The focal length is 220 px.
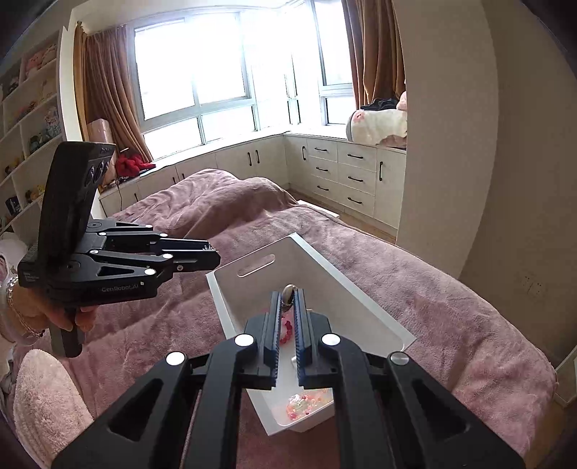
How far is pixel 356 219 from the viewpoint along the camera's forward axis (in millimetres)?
1711

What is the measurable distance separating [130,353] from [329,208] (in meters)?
1.827

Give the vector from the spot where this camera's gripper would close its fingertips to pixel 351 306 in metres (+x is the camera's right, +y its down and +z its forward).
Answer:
(0.085, 0.055, 0.158)

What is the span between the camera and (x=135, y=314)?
406mm

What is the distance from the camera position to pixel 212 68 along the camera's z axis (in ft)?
5.944

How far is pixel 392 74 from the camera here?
4.009 feet

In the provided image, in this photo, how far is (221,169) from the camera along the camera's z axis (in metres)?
1.832

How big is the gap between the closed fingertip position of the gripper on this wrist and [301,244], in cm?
26.1

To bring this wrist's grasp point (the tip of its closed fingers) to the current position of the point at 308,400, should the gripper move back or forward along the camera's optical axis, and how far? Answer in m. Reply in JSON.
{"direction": "forward", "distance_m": 0.123}

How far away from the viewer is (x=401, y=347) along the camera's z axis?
0.200 m

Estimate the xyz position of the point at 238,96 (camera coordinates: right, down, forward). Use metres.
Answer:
(-0.582, -1.688, 2.165)

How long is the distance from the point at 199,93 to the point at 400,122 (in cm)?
205.3

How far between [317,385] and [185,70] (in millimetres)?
2706

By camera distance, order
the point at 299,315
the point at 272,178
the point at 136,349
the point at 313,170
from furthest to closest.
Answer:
the point at 272,178 > the point at 313,170 > the point at 136,349 > the point at 299,315

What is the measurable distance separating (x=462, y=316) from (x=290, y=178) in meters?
2.141

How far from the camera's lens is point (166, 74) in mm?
1575

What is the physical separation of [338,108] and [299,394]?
2.509 metres

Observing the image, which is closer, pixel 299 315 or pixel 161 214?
pixel 299 315

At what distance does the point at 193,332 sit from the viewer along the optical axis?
0.372 m

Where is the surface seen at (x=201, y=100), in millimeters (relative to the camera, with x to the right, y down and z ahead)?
(-955, -1532, 1943)

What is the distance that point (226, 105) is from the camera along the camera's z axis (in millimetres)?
2117

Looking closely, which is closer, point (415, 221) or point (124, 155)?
point (415, 221)

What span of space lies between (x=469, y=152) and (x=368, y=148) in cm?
81.7

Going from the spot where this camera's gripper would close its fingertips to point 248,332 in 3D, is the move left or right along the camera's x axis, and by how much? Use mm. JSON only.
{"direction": "left", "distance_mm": 19}

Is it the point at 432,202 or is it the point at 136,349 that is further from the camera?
the point at 432,202

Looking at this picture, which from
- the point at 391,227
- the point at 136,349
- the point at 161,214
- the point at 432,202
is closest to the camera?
the point at 136,349

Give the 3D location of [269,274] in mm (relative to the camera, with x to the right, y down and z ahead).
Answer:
(-38, 69, 437)
